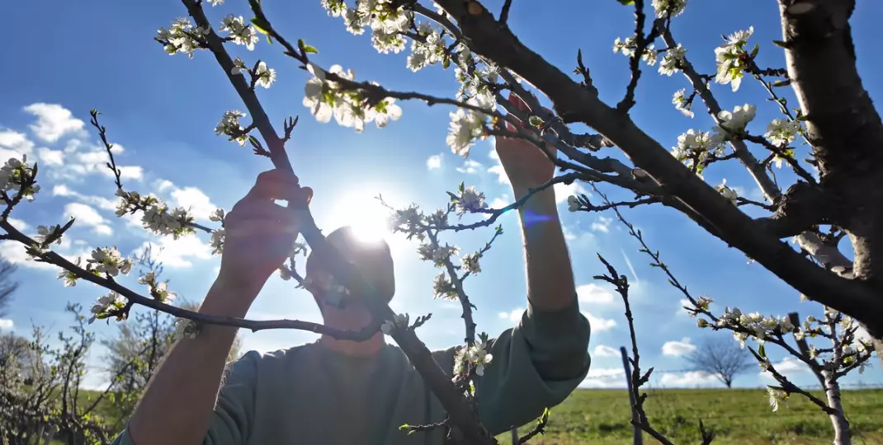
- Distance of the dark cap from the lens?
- approximately 138cm
